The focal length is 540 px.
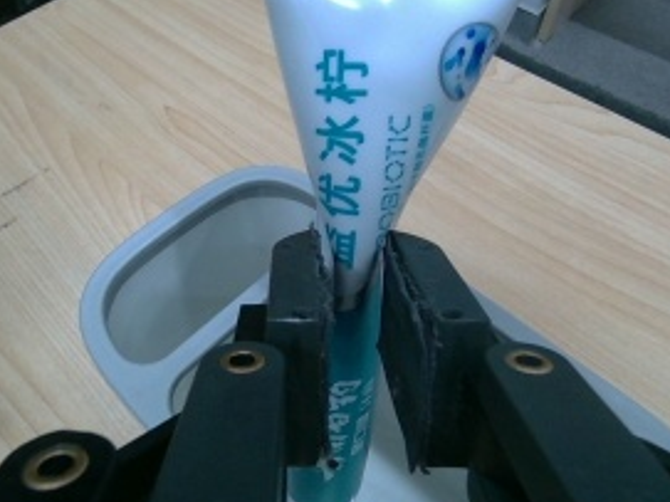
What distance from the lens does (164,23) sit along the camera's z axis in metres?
0.38

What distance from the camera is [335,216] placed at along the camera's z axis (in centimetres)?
8.3

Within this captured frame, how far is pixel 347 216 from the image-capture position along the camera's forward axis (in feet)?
0.27

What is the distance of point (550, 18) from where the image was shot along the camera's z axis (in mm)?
1264

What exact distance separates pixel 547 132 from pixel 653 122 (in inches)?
40.21

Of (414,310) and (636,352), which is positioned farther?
(636,352)

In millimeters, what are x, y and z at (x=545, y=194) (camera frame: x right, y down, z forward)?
(115, -31, 300)

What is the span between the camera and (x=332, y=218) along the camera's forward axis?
8.4 centimetres

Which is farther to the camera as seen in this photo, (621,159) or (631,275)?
(621,159)

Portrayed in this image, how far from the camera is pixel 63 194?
0.942 ft

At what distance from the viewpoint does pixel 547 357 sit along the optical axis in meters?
0.07

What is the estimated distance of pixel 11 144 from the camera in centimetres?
30.6

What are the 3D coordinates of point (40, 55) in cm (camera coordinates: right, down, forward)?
(-20.1, -13.4, 35.2)

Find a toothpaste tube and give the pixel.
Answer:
[377, 82]

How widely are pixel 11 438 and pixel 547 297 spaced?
24.9 centimetres

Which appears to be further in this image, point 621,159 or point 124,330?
point 621,159

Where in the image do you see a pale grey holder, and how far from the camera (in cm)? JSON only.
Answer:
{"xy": [142, 253], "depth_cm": 14.0}

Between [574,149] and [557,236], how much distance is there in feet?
0.22

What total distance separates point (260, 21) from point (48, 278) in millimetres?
233
